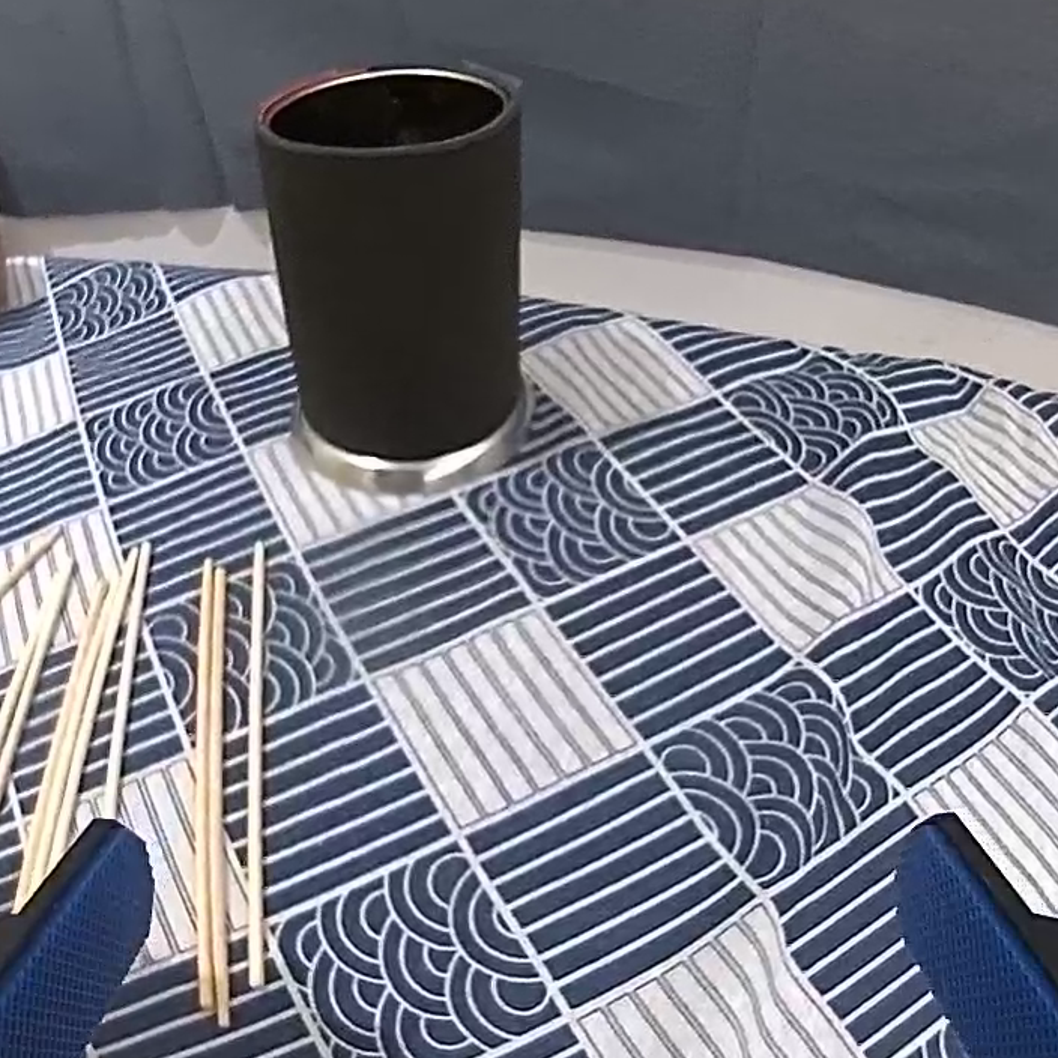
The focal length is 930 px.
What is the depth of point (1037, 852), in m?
0.292
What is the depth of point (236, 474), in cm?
42.3
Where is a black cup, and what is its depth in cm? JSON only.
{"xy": [392, 175], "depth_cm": 30.6}
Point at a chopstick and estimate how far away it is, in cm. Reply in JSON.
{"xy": [26, 562], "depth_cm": 38.5}
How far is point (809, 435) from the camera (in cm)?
43.7
